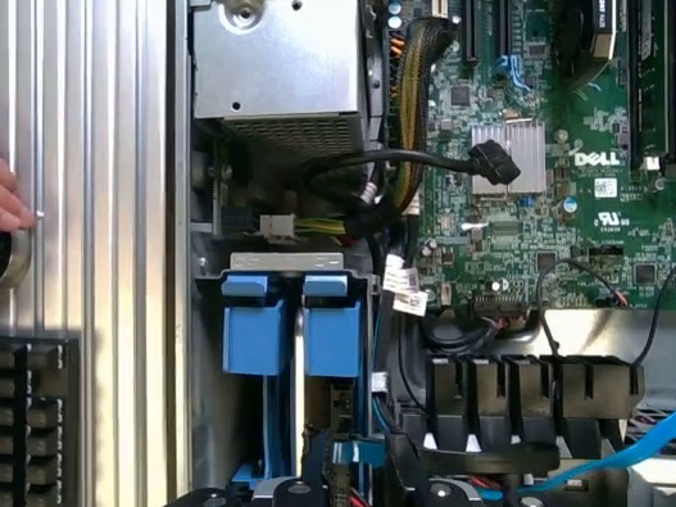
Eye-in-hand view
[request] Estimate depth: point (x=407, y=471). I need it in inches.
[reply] 4.4 inches
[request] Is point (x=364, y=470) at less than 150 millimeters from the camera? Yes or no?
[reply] no
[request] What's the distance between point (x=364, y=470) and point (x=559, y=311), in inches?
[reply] 7.8 inches
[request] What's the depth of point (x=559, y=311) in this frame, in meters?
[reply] 0.335 meters
